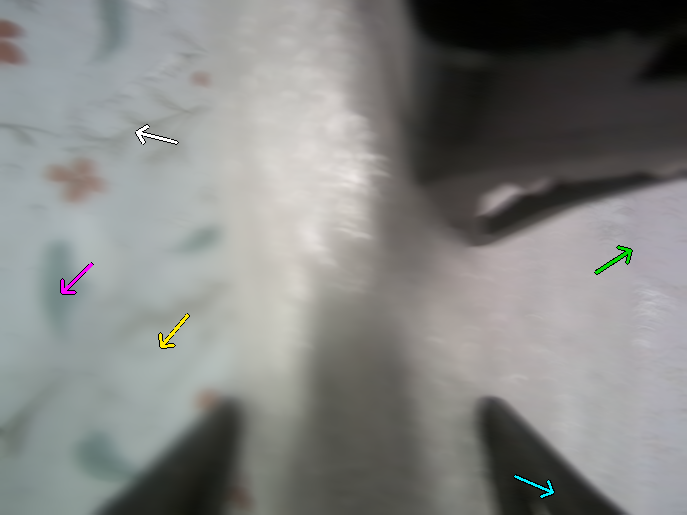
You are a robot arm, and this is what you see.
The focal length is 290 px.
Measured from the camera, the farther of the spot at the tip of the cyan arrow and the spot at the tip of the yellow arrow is the spot at the tip of the yellow arrow.
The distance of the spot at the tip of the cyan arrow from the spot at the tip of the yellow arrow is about 0.131 meters.
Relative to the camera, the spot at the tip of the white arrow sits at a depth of 0.119 meters.
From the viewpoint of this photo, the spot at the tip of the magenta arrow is 0.106 meters away.
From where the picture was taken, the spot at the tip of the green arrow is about 0.368 meters away.
